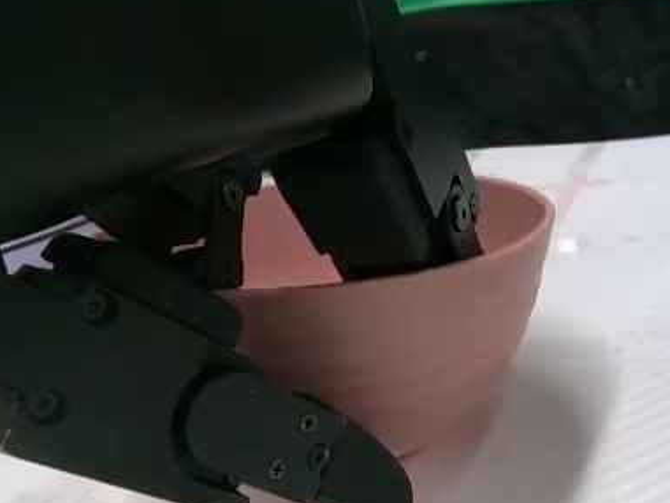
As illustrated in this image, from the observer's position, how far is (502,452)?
0.555 ft

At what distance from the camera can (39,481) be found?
0.214m

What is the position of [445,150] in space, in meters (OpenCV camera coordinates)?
(0.021, -0.019, 0.132)

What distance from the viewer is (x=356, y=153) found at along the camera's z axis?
0.394 ft

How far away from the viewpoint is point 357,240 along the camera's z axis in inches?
5.27

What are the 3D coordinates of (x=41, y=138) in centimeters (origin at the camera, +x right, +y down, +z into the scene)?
(-2.7, -1.0, 6.7)

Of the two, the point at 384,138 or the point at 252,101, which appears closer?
the point at 252,101

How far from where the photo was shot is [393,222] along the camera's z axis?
0.419 feet

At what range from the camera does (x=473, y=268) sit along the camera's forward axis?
0.443 feet

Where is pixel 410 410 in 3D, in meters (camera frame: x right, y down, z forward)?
(0.016, 0.033, 0.142)

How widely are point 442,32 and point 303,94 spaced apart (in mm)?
726

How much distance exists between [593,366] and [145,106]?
16.3 centimetres

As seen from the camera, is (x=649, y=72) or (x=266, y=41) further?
(x=649, y=72)

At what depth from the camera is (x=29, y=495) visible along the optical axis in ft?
0.682

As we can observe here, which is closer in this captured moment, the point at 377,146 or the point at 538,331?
the point at 377,146

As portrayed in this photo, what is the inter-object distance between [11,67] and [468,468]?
13.8 centimetres

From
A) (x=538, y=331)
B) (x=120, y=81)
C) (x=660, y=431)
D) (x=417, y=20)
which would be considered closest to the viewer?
(x=120, y=81)

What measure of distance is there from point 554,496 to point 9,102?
0.132 meters

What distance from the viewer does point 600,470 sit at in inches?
5.99

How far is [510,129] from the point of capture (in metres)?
0.756

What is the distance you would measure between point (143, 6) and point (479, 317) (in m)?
0.091

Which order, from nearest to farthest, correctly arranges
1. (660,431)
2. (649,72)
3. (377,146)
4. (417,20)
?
1. (377,146)
2. (660,431)
3. (649,72)
4. (417,20)

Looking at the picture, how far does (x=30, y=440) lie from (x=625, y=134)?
2.379ft
